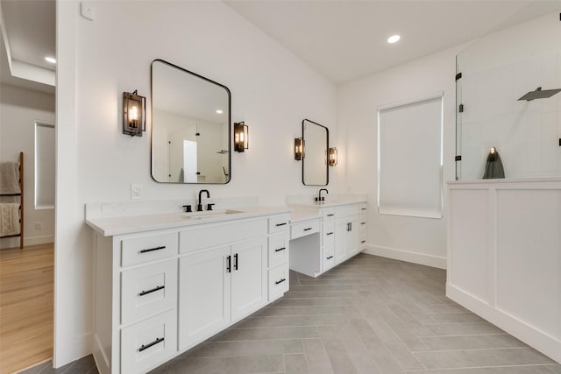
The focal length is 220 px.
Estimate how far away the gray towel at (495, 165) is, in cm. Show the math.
Opposite edges: (493, 146), (493, 179)
Physical span ≈ 35.5 cm
Apparent span = 179 - 146 = 33 px
Depth = focal length * physical span / apparent span = 220 * 35.5 / 33 = 236.7 cm
